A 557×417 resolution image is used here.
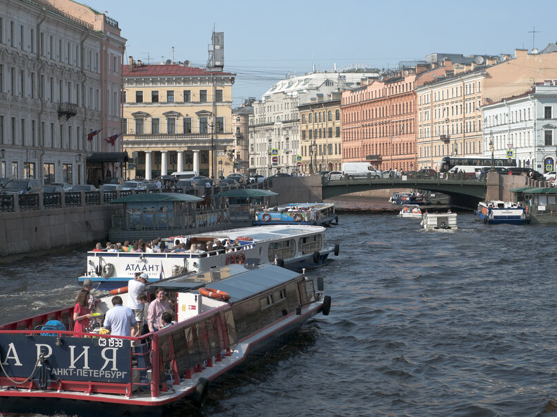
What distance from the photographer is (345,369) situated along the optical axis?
17.7 metres

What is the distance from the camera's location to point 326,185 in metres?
78.2

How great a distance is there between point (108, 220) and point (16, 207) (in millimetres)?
9342

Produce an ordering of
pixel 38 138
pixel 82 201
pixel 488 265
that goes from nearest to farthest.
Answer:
1. pixel 488 265
2. pixel 82 201
3. pixel 38 138

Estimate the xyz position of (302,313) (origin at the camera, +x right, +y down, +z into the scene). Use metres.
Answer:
(0.54, 2.36, 20.71)

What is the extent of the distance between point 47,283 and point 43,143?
29324 mm

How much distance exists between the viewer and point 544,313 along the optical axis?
75.9ft

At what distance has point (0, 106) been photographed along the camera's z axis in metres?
50.3

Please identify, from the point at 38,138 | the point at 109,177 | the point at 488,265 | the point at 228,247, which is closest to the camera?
the point at 228,247

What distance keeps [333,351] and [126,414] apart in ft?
23.3

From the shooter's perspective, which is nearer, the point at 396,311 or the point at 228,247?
the point at 396,311

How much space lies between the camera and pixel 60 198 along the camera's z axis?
40339 mm

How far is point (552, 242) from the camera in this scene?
45480 mm

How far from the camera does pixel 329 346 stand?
65.6 ft

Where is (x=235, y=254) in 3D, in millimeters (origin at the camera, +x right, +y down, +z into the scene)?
(-1319, 1439, 28739)

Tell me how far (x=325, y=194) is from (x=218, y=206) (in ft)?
87.0

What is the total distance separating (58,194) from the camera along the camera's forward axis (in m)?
40.4

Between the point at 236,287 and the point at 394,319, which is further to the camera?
the point at 394,319

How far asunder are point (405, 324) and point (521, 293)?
6.59m

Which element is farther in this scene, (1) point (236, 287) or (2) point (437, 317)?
(2) point (437, 317)

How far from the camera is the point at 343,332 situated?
21.6m

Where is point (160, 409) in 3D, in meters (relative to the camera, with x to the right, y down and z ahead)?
(-1.68, 2.87, 13.20)

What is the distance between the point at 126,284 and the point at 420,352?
10.4 metres
